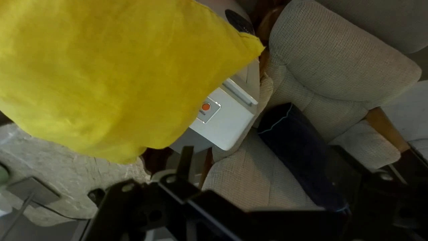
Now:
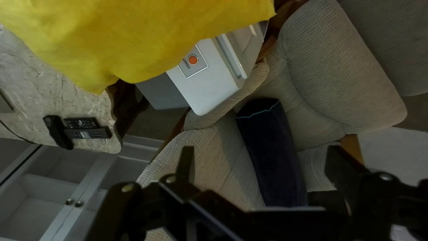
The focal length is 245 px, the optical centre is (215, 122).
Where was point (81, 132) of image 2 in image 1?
hidden
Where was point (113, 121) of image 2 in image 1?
[148, 176]
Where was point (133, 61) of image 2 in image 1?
[160, 132]
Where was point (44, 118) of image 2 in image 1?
[88, 194]
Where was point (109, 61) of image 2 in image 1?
[141, 139]
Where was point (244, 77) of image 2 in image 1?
[255, 103]
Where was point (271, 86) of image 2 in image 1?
[280, 93]
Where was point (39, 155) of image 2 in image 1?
hidden
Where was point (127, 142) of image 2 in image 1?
hidden
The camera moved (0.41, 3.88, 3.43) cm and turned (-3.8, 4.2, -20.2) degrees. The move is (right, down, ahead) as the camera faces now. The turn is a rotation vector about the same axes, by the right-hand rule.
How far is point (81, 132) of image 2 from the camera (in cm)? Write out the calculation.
In image 1: hidden, so can't triangulate
Depth by eye ≈ 95.2 cm
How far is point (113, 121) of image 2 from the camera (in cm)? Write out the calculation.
In image 1: (148, 176)
Lens distortion: small
Corrected for the turn = (148, 176) rotated by (3.8, -4.2, 20.2) degrees = (117, 131)
Disparity in y = 131 − 121 = 10 px
Pixels from centre = 131 − 122 = 9 px
Depth = (focal length × move down − pixels from centre × move ahead) ÷ disparity = (245 × 3.88 − 9 × 3.43) ÷ 10 = (950.6 − 30.87) ÷ 10 = 919.73 ÷ 10 = 92.0 cm
